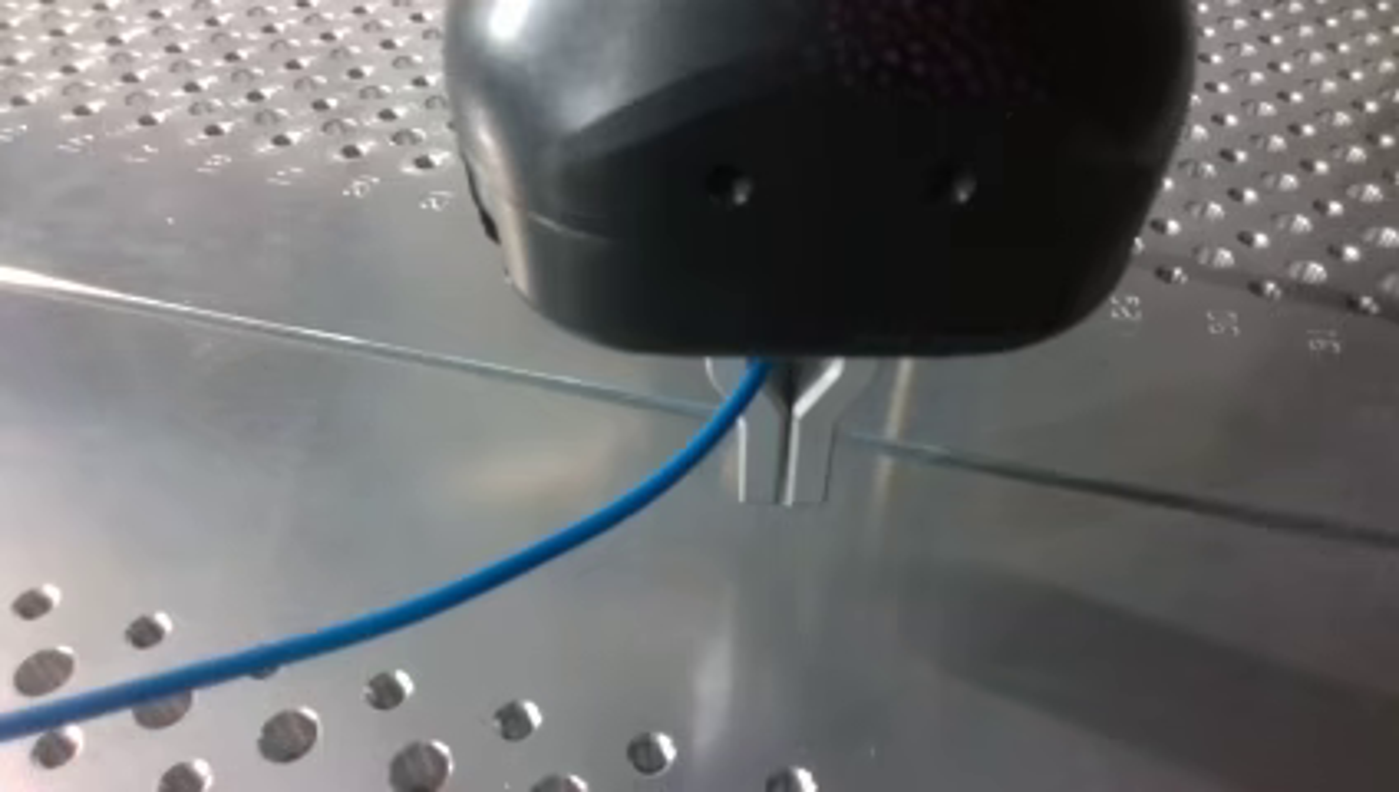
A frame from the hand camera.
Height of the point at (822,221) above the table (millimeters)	88
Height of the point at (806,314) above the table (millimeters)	78
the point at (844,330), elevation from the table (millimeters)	76
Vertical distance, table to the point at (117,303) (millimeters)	0
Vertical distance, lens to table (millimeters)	132
